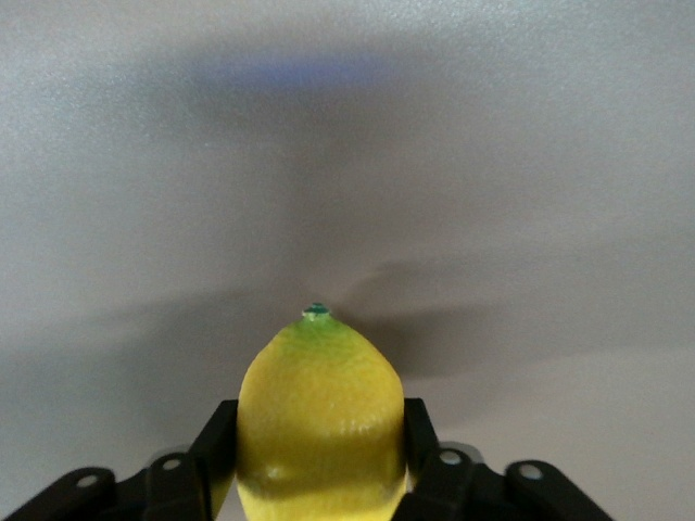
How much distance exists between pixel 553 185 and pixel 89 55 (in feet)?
0.514

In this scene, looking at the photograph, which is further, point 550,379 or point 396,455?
point 550,379

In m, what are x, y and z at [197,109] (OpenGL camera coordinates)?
(-0.051, 0.051, -0.138)

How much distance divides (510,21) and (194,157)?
4.28 inches

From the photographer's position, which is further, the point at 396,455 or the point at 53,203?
the point at 53,203

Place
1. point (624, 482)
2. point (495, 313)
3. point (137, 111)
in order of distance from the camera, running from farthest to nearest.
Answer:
1. point (624, 482)
2. point (495, 313)
3. point (137, 111)

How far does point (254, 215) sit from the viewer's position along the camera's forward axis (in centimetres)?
15.4

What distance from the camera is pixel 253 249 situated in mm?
160

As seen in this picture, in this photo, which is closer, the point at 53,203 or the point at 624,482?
the point at 53,203

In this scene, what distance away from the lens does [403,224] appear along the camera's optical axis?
150 mm

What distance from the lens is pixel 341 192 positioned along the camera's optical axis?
0.147 m

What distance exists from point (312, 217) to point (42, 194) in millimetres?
103

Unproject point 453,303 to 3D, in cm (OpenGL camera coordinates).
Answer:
(4.0, -1.6, -16.4)

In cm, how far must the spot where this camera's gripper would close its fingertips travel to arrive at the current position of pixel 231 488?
10.4

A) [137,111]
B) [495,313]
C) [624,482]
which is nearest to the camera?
[137,111]

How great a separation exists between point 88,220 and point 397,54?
0.129 meters

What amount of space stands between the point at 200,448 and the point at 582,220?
0.469ft

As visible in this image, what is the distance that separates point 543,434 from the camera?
19.1 centimetres

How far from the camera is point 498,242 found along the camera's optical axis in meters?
0.151

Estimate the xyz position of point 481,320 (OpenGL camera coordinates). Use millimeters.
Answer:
(52, -23, -166)

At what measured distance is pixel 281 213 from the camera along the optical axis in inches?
6.01

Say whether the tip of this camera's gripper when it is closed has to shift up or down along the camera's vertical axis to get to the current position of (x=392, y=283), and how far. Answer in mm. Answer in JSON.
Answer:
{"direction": "up", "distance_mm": 51}

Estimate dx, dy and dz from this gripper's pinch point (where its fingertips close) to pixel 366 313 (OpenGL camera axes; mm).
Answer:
(17, 39, -5)

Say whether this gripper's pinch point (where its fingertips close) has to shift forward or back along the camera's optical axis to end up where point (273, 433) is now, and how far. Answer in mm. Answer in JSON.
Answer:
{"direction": "back", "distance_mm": 36}

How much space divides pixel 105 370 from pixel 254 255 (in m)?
0.102

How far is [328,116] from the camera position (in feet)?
0.446

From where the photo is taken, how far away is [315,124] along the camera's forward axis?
5.40 inches
